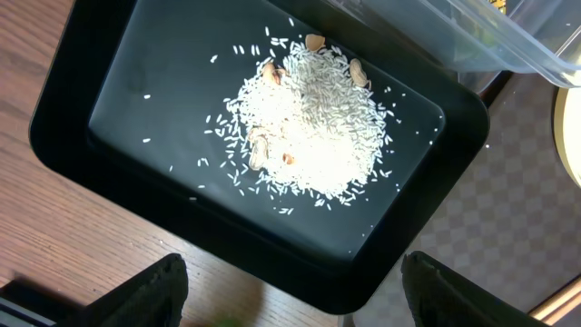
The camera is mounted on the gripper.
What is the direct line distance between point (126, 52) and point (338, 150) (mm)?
178 mm
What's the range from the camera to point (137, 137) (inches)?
9.3 in
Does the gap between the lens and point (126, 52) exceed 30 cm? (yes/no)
no
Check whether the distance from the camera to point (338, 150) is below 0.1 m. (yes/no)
no
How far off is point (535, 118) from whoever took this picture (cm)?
22.4 cm
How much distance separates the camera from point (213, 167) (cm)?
24.0 cm
